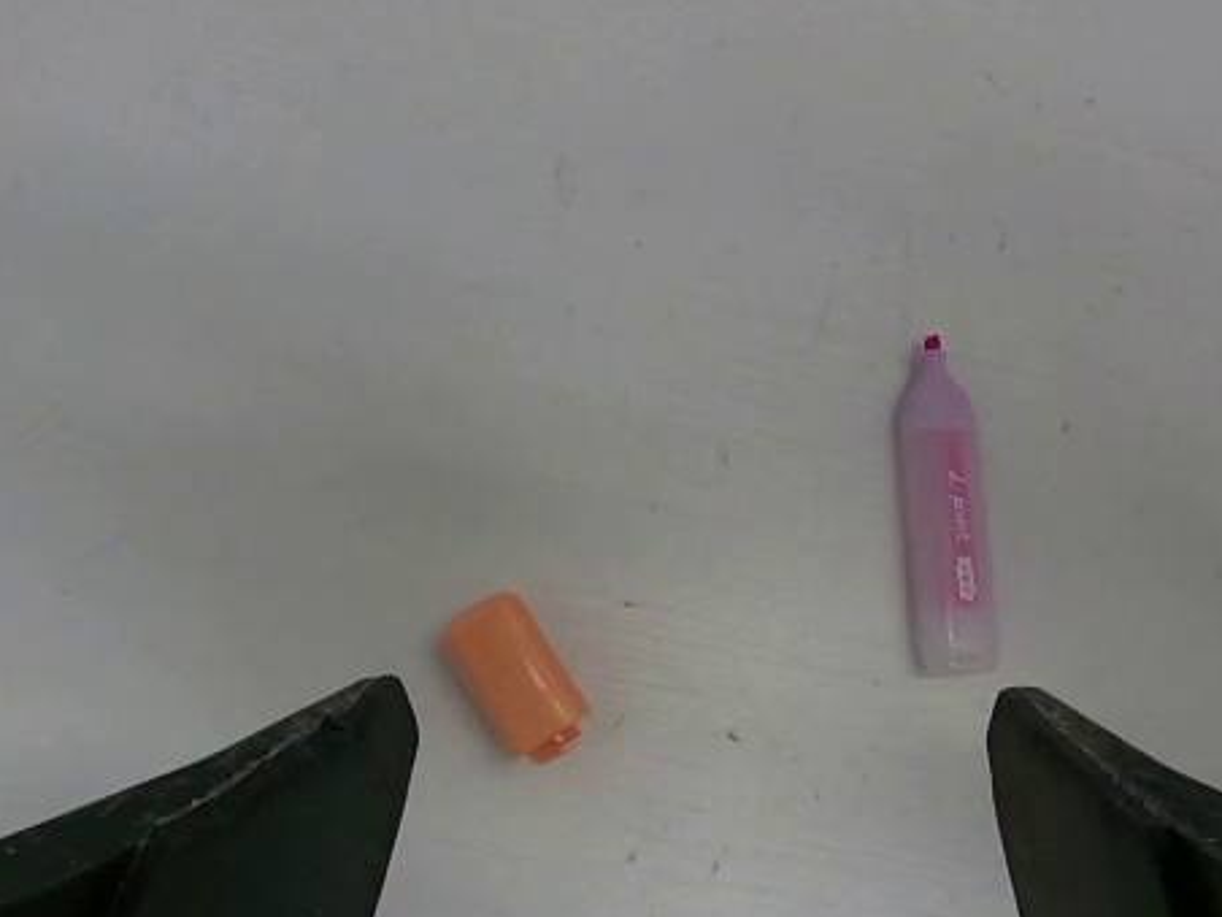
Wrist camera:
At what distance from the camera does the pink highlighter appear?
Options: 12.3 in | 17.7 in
12.3 in

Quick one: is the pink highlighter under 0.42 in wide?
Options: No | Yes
No

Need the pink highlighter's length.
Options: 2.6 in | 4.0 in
4.0 in

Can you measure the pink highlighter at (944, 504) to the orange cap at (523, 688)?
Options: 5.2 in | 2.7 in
5.2 in

